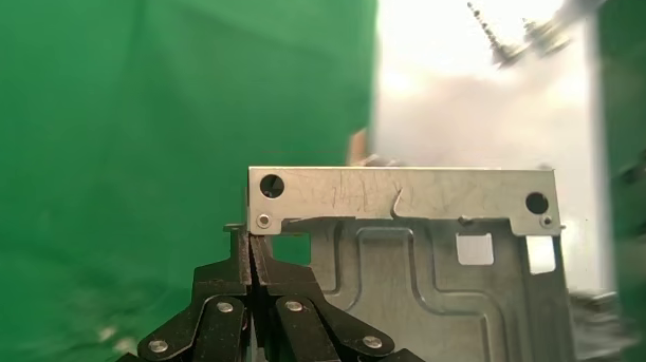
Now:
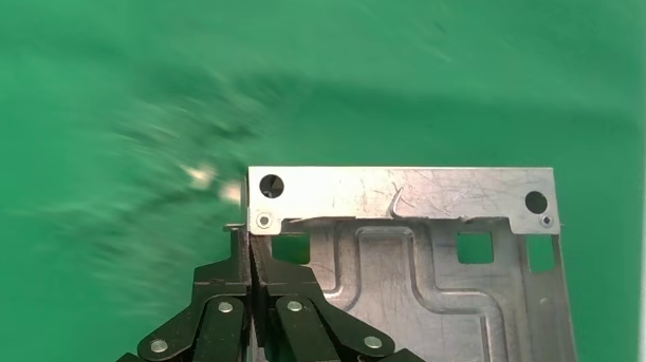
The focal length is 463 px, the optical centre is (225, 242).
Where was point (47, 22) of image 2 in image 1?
[49, 245]
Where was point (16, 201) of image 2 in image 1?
[17, 336]
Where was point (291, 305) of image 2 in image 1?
on the gripper
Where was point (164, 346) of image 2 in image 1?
on the gripper
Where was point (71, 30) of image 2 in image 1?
[61, 249]
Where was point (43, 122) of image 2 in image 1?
[39, 296]
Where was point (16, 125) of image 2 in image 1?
[24, 295]
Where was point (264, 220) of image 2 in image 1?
moved
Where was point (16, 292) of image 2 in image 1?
out of view
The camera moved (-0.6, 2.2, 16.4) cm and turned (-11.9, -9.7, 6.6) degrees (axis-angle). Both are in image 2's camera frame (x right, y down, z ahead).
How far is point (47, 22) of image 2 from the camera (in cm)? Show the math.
In image 1: (49, 245)
Lens distortion: small
Without the rotation = (49, 245) rotated by (11.9, 9.7, -6.6) degrees = (128, 165)
Parallax in y = 165 - 22 = 143 px
Pixels from centre = 165 - 242 = -77 px
Depth = (focal length × move down - pixels from centre × move ahead) / parallax = (463 × 2.2 - (-77) × 16.4) / 143 = (1018.6 - (-1262.8)) / 143 = 2281.4 / 143 = 16.0 cm
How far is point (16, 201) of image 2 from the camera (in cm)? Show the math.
In image 1: (17, 336)
Lens distortion: small
Without the rotation = (17, 336) rotated by (11.9, 9.7, -6.6) degrees = (115, 253)
Parallax in x = 115 - 16 = 99 px
Pixels from centre = 115 - 225 = -110 px
Depth = (focal length × move right - pixels from centre × move ahead) / parallax = (463 × (-0.6) - (-110) × 16.4) / 99 = (-277.8 - (-1804)) / 99 = 1526.2 / 99 = 15.4 cm
